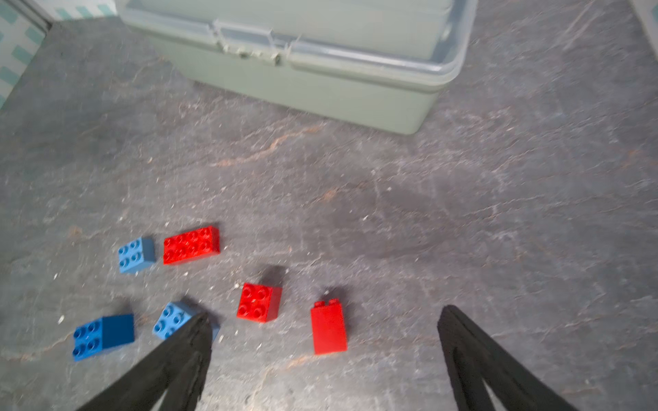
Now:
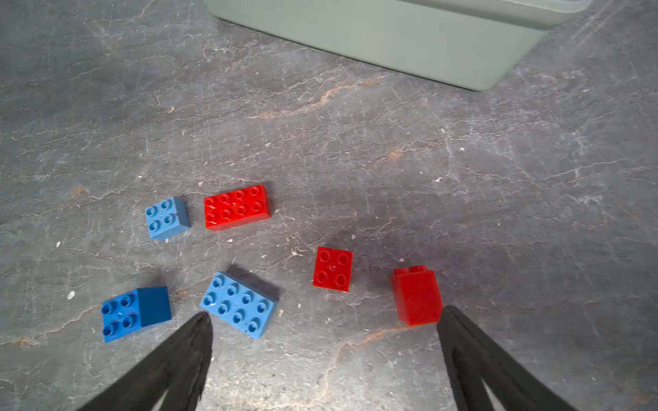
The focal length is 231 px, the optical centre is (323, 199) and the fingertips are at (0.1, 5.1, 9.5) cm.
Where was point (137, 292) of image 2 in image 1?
[102, 319]
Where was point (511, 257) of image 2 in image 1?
[425, 291]
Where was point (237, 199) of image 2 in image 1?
[189, 240]
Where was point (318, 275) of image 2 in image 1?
[240, 308]
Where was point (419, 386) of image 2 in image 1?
[332, 409]
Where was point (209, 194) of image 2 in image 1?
[171, 234]
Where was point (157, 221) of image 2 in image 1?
[126, 258]
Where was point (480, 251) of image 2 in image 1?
[397, 285]
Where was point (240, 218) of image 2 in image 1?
[191, 256]
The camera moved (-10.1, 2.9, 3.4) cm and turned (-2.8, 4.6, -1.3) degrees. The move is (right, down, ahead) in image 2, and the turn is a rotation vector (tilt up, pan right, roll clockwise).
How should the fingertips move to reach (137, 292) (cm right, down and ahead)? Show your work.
In image 1: (102, 319)
Lens distortion: small
Corrected for the turn = (102, 319) rotated by (2.8, -4.6, 1.3) degrees = (67, 309)
Shift in x = 67 − 137 = -70 px
Pixels from centre = 67 − 323 = -256 px
Depth = (focal length × move right − pixels from centre × move ahead) / shift = (231 × (-10.1) − (-256) × 3.4) / (-70) = (-2333.1 − (-870.4)) / (-70) = -1462.7 / (-70) = 20.9 cm
Right of the camera ≈ -16.9 cm
Down from the camera ≈ 7.9 cm
Offset = (right, down, depth) − fingertips = (-16.9, 7.9, 20.9) − (0.1, 5.1, 9.5) = (-17.0, 2.8, 11.4) cm
Between the fingers? no
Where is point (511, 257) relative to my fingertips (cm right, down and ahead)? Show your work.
In image 1: (425, 291)
Lens distortion: small
Corrected for the turn = (425, 291) rotated by (2.8, -4.6, 1.3) degrees = (400, 278)
Shift in x = 400 − 511 = -111 px
Pixels from centre = 400 − 323 = 77 px
Depth = (focal length × move right − pixels from centre × move ahead) / shift = (231 × (-10.1) − 77 × 3.4) / (-111) = (-2333.1 − 261.8) / (-111) = -2594.9 / (-111) = 23.4 cm
Right of the camera ≈ 19.2 cm
Down from the camera ≈ 5.5 cm
Offset = (right, down, depth) − fingertips = (19.2, 5.5, 23.4) − (0.1, 5.1, 9.5) = (19.1, 0.4, 13.9) cm
Between the fingers? no
